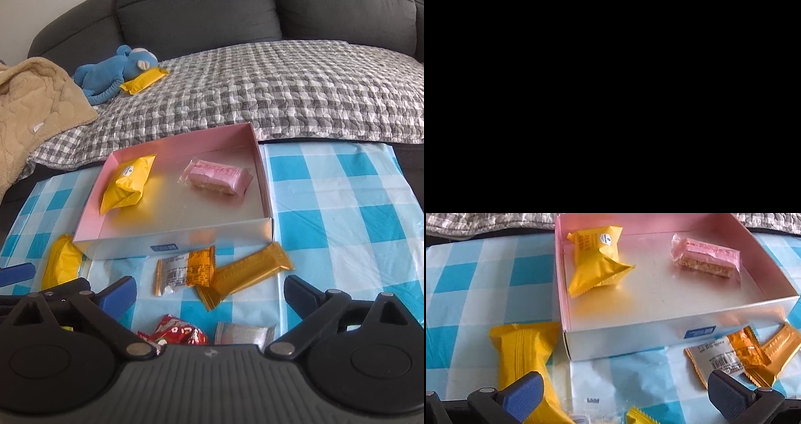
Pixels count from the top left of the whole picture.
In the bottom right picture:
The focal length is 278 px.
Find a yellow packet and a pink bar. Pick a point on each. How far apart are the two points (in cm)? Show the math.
Yellow packet: pixel (596, 260), depth ≈ 28.6 cm
Pink bar: pixel (706, 256), depth ≈ 32.3 cm
Difference in the image plane ≈ 12.9 cm
Depth difference = 32.3 - 28.6 = 3.7 cm
Total distance = sqrt(difference in the image plane^2 + depth difference^2) = sqrt(12.9^2 + 3.7^2) = 13.4 cm
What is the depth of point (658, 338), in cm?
25.2
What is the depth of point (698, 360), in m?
0.255
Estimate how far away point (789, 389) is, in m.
0.236
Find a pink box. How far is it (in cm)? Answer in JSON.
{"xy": [771, 269], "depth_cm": 30.7}
